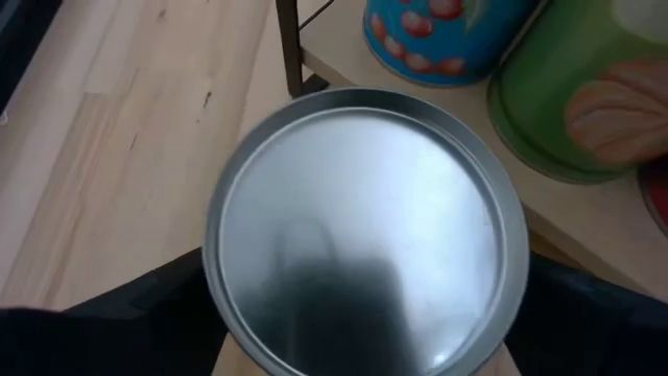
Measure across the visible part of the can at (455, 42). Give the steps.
True size ≈ 5.6 cm
Edges: (367, 42), (509, 42)
Size in the image = 509 − 367 = 142 px
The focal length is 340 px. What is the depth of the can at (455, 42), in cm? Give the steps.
Depth = focal length × true size / size in the image = 340 × 5.6 / 142 = 13.4 cm
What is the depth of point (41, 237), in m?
0.154
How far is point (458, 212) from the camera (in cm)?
7.8
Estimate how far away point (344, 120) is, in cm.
8.3
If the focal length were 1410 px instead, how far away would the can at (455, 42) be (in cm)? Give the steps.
Depth = focal length × true size / size in the image = 1410 × 5.6 / 142 = 55.6 cm
